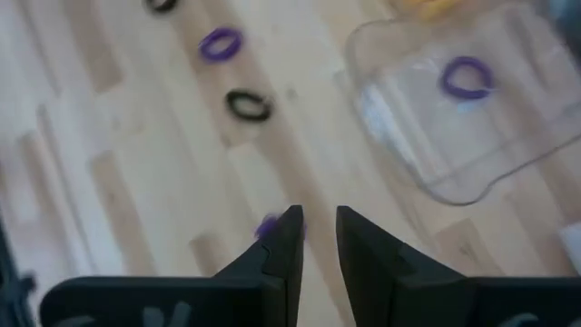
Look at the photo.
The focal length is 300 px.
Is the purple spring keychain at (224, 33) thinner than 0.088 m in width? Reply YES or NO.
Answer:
YES
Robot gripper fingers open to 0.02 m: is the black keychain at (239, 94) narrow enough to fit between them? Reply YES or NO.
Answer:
NO
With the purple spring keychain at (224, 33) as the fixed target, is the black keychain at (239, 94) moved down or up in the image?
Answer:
Up
